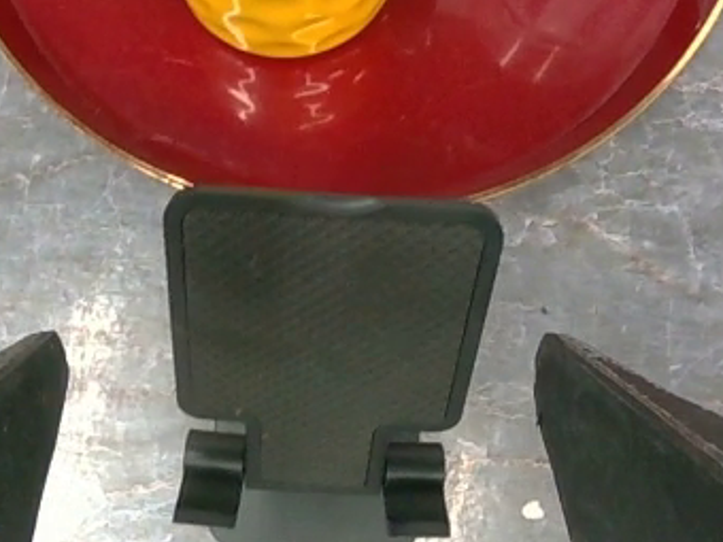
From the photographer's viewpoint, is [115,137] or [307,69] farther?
[307,69]

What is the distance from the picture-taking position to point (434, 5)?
1.019ft

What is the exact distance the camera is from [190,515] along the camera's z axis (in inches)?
8.18

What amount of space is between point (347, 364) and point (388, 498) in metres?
0.049

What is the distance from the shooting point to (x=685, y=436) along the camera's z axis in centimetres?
9.9

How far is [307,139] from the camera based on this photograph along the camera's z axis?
0.300m

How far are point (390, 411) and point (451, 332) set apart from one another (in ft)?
0.096

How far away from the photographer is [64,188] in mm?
297

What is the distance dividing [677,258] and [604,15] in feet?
0.308

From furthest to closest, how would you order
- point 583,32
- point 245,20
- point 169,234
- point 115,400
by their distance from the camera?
point 583,32
point 115,400
point 245,20
point 169,234

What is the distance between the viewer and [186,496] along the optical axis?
0.211 m

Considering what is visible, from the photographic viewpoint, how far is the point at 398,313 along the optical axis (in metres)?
0.178

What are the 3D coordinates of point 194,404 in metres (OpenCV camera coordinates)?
(-0.040, 0.032, 0.199)

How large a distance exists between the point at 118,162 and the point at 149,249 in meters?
0.035

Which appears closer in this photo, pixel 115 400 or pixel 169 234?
pixel 169 234

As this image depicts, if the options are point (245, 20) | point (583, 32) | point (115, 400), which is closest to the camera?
point (245, 20)

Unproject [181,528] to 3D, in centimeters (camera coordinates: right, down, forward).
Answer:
(-6.2, 8.9, 28.6)

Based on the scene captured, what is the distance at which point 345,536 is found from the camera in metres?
0.283

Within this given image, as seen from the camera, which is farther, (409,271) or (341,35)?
(341,35)

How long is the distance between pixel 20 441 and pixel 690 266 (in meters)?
0.251

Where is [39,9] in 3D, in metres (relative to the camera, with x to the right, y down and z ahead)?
(-0.121, -0.098, 0.300)

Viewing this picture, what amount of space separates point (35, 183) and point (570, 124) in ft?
0.647

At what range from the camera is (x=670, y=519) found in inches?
3.90
